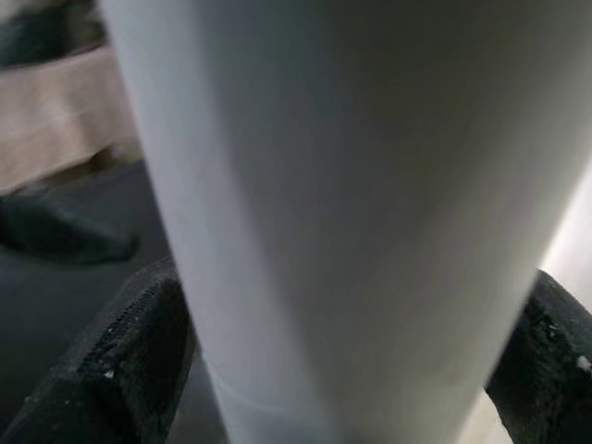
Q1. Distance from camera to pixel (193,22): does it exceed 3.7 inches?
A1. No.

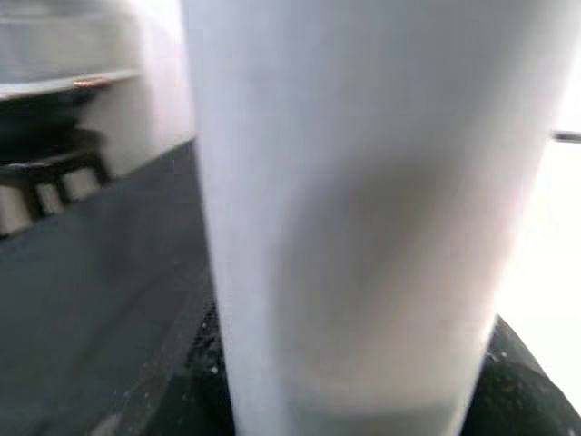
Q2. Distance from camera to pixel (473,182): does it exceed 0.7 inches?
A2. Yes.

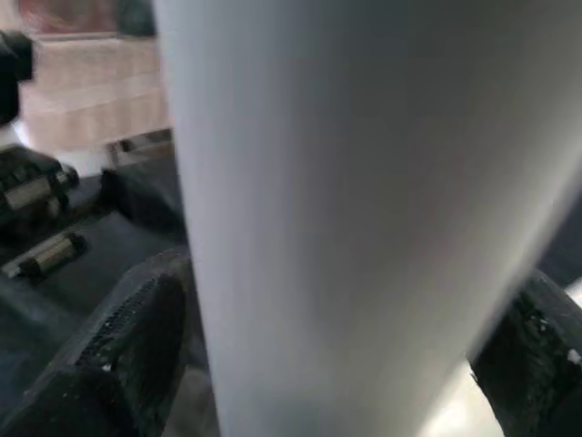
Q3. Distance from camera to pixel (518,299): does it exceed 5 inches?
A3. No.

